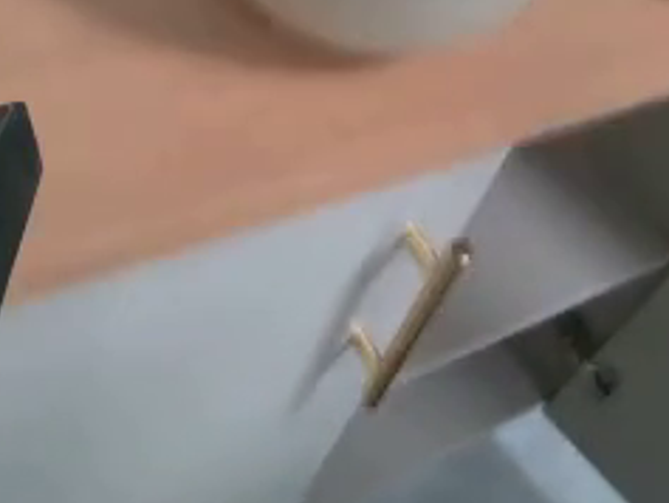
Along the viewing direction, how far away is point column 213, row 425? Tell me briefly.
Maybe 49.1 centimeters.
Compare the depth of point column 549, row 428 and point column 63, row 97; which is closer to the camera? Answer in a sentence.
I'd say point column 63, row 97.
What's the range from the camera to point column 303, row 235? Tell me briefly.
Around 33.8 centimeters.
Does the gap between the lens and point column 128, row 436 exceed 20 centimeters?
yes
